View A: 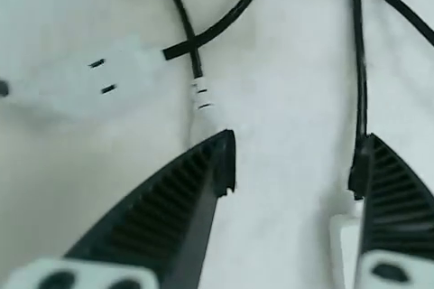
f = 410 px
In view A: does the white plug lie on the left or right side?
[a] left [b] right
a
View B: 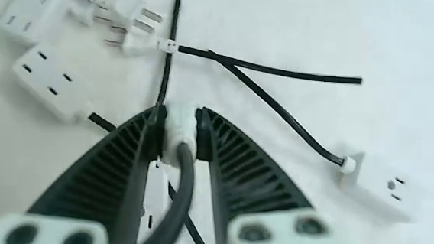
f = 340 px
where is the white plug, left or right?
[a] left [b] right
b
